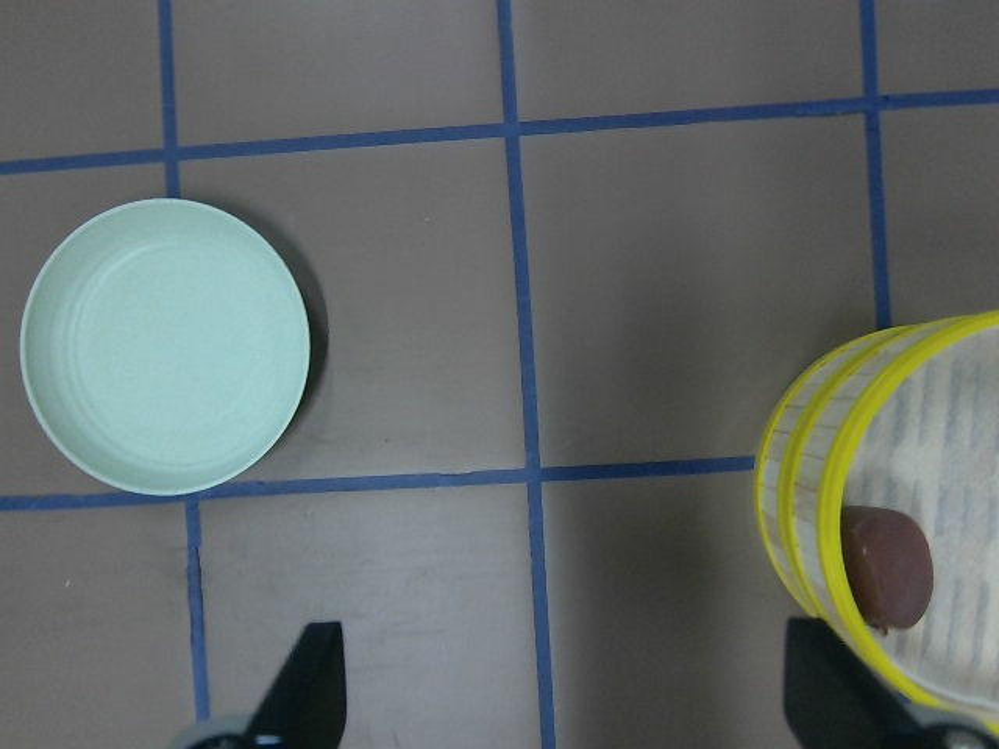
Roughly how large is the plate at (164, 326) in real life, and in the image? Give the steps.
Physical size: about 19.8 cm
Edge pixels: (164, 200), (164, 493)
Size in pixels = 493 - 200 = 293 px
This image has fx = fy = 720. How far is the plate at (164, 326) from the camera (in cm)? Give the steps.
Distance from the camera = focal length * physical size / size in pixels = 720 * 19.8 / 293 = 48.7 cm
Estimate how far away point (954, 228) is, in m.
0.486
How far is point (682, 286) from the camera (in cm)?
49.4
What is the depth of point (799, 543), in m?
0.405
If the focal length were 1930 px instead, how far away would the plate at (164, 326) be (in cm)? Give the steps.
Distance from the camera = focal length * physical size / size in pixels = 1930 * 19.8 / 293 = 130.4 cm
